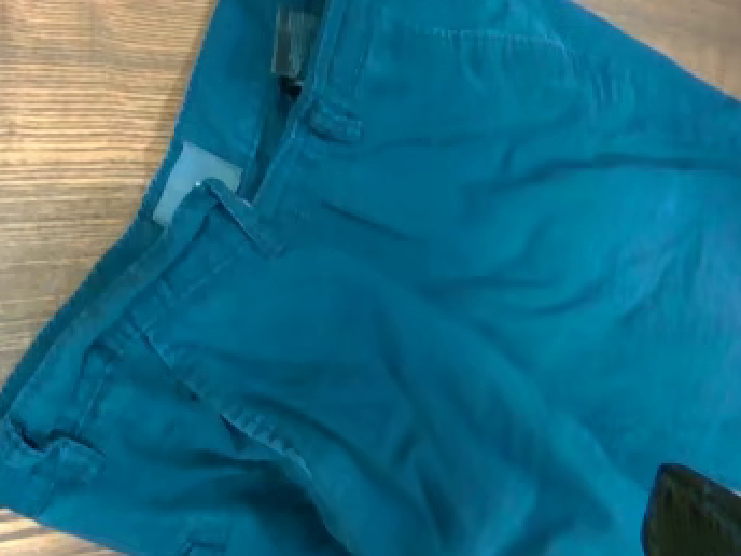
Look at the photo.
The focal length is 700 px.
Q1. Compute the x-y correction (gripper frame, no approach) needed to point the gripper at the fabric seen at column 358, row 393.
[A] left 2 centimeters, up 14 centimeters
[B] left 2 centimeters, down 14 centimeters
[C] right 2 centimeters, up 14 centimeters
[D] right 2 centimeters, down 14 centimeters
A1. D

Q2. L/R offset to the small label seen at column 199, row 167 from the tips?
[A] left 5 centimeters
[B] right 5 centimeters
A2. A

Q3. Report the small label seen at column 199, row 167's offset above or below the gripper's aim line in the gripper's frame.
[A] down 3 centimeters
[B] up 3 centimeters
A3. A

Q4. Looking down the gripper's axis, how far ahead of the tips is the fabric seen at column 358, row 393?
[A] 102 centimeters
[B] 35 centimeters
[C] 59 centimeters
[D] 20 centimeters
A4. D

